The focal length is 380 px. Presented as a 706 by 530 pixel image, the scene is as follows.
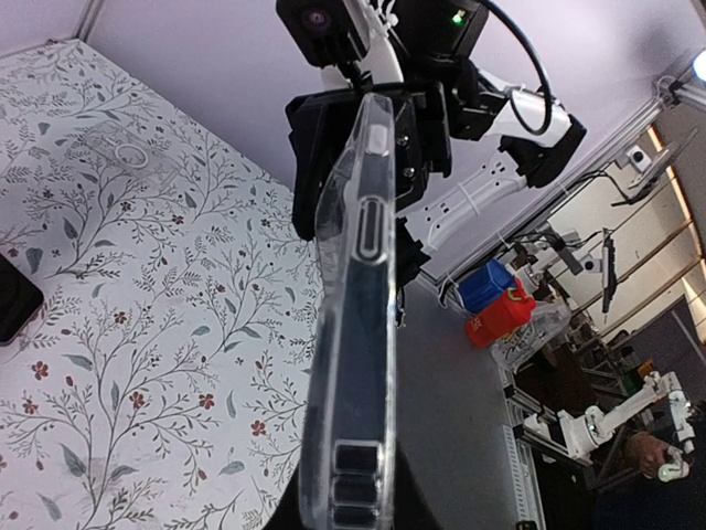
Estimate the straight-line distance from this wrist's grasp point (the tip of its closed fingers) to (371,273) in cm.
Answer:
5.6

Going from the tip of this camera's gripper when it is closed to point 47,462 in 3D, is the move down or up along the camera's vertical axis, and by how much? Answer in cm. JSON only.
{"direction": "down", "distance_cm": 10.8}

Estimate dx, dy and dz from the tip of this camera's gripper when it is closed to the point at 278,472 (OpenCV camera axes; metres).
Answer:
(-0.074, 0.168, 0.250)

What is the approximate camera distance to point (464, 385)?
70.1 cm

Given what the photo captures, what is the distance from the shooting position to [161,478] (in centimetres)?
26.2

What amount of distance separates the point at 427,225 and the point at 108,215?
0.439 meters

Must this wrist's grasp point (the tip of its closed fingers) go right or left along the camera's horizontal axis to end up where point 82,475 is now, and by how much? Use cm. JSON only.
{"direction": "left", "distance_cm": 21.6}

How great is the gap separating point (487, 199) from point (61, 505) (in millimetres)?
606

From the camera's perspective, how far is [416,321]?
0.729 metres

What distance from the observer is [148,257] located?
0.401 meters

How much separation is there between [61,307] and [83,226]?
0.111m

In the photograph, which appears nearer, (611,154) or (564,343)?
(611,154)

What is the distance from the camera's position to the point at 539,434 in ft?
2.444

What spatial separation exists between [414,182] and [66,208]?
0.392 metres

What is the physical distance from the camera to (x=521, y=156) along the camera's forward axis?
0.495 meters

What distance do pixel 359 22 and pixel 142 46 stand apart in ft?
2.225

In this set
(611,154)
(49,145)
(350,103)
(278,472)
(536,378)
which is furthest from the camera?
(536,378)

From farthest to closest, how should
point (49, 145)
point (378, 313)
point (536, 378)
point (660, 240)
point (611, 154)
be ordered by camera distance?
point (660, 240), point (536, 378), point (611, 154), point (49, 145), point (378, 313)

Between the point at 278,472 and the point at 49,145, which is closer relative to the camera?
the point at 278,472

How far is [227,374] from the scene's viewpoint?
1.257 ft

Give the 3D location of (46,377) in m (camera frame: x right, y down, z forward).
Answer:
(-0.263, 0.102, 0.242)

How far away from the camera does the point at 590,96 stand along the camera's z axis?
61.3 cm

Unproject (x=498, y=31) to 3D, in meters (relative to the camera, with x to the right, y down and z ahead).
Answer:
(0.272, -0.418, 0.568)

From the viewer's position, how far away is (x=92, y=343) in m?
0.294

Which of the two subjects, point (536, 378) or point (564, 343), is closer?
point (536, 378)

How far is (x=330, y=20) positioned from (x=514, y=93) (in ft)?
0.881

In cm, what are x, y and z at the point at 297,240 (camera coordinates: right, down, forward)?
(-8.9, -3.3, 63.3)
